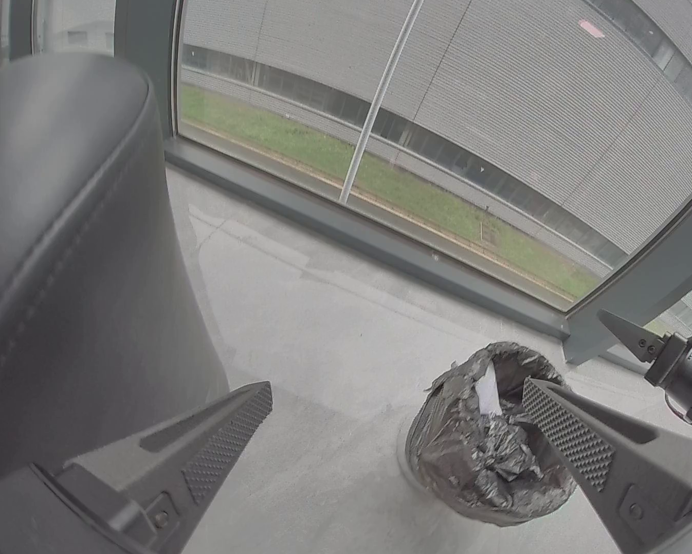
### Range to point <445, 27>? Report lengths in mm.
Roughly 330 millimetres.

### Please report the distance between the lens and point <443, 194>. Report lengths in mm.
Roughly 571 millimetres.

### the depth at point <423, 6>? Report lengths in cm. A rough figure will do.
Roughly 32 centimetres.

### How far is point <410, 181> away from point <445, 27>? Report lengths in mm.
Roughly 333 millimetres.

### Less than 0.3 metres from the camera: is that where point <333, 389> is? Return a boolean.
False

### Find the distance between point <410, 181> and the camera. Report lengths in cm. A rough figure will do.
Roughly 58 centimetres.

